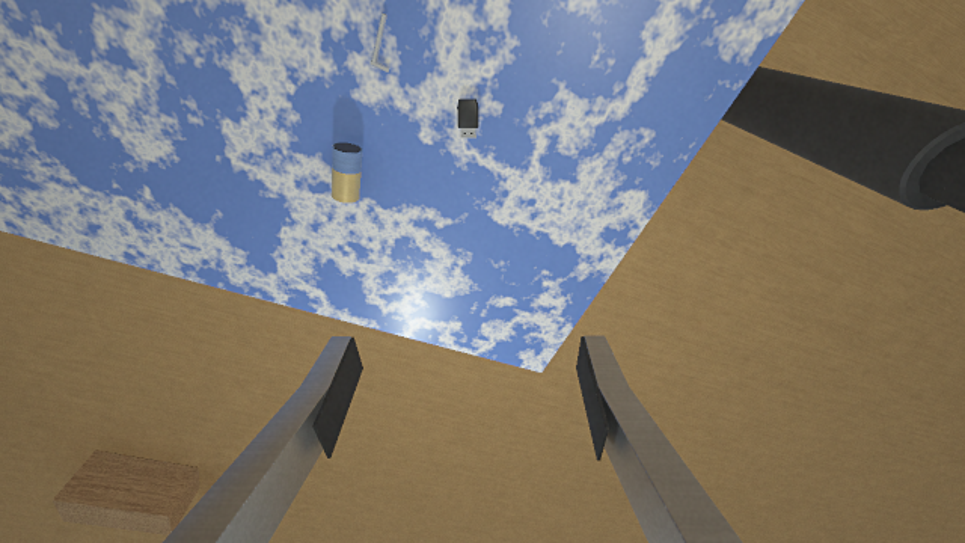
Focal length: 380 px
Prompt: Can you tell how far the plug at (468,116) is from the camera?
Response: 33.9 centimeters.

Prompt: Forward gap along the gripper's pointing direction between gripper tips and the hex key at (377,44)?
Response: 26.7 centimeters.

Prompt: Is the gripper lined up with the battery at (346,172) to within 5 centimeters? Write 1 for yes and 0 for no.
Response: 0

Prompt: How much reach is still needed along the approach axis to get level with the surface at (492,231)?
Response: 27.5 centimeters.

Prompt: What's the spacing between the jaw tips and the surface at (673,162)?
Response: 33.7 centimeters.

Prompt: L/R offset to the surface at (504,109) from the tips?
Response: Right by 1.8 centimeters.

